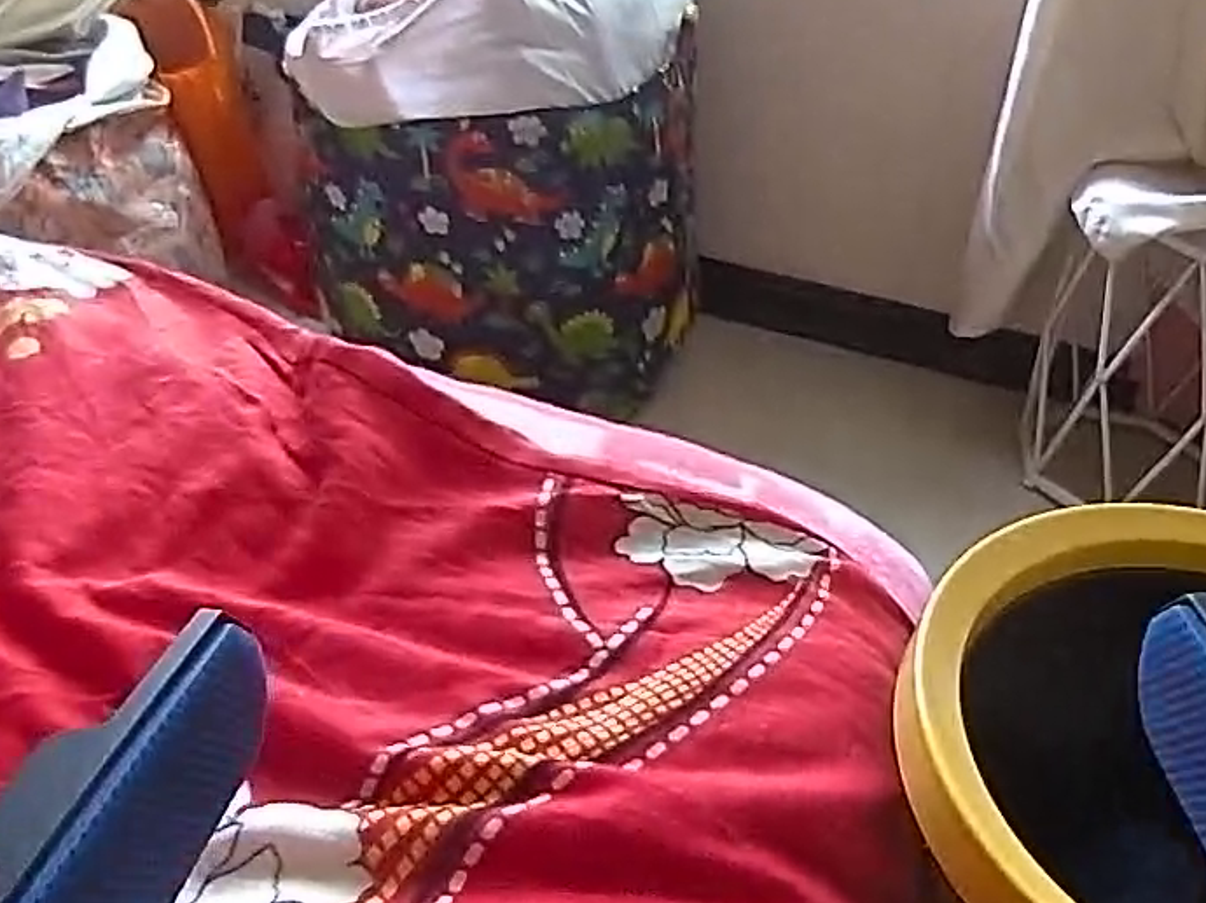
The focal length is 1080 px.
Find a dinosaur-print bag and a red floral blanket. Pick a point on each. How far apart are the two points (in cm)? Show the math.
Dinosaur-print bag: at (519, 248), depth ≈ 126.4 cm
Red floral blanket: at (511, 736), depth ≈ 30.3 cm
Difference in the image plane ≈ 26.3 cm
Depth difference = 126.4 − 30.3 = 96.1 cm
Distance = √(difference in the image plane² + depth difference²) = √(26.3² + 96.1²) = 99.6 cm
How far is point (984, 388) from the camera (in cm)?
160.6
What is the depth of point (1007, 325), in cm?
148.8
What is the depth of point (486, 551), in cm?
38.2
